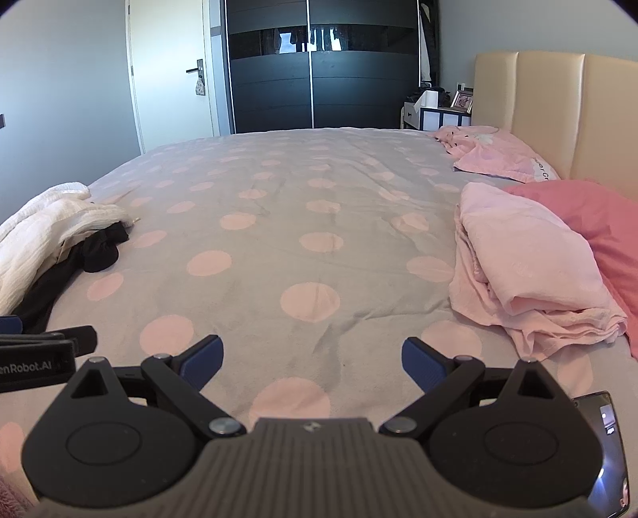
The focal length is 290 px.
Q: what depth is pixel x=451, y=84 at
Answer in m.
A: I'd estimate 1.831 m.
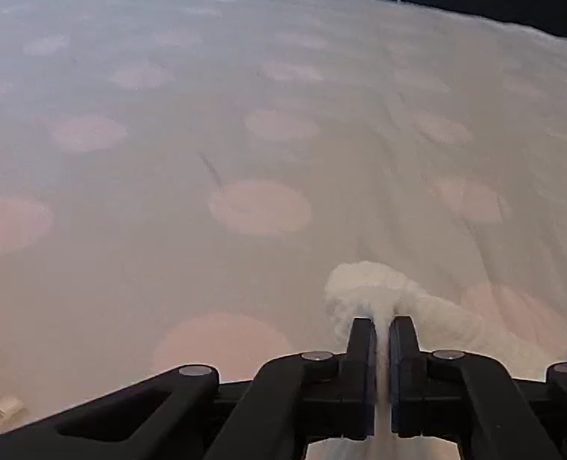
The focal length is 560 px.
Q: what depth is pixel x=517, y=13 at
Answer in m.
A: I'd estimate 1.924 m.
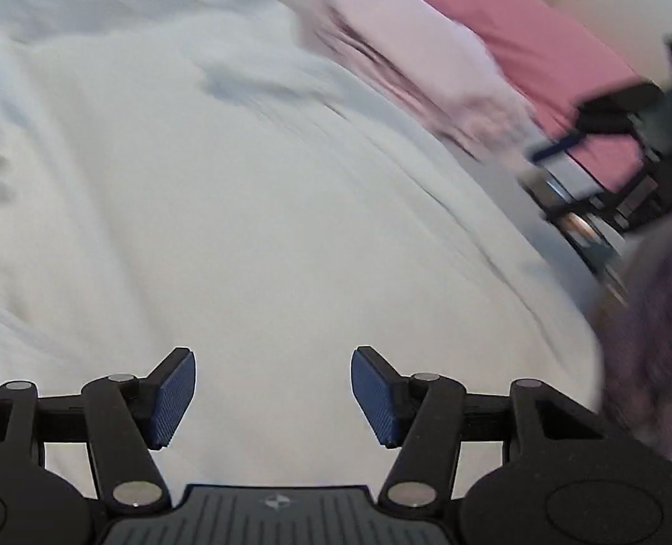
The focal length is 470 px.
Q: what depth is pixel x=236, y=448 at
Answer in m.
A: I'd estimate 0.261 m.
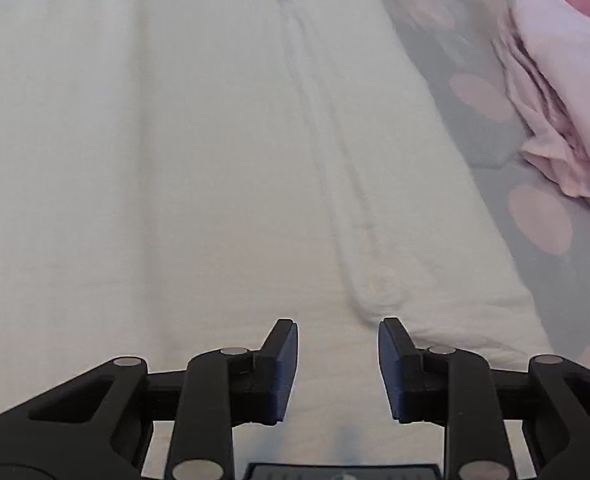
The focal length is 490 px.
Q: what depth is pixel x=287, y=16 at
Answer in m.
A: I'd estimate 0.421 m.
